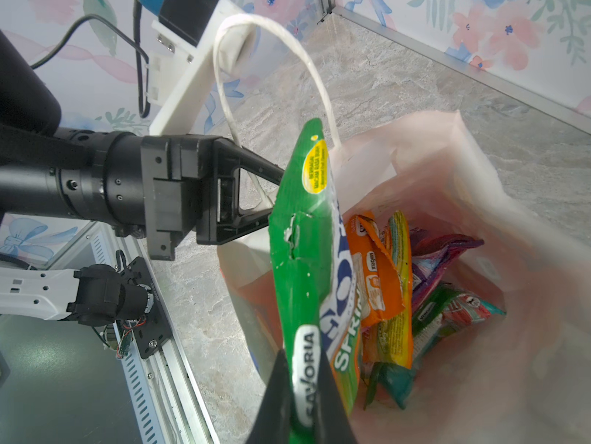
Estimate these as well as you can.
how far the orange packet near 376,276 from the spot at 98,121
Use metres. Leave out the unit.
0.648
Between the orange packet near 376,276 and the spot at 178,417, which is further from where the shot was taken?
spot at 178,417
Which of the spot at 462,315 and the spot at 219,71 is the camera farther from?
spot at 462,315
how far away is the spot at 303,427 from the camera in this shot
Use metres. Leave out the unit.
0.064
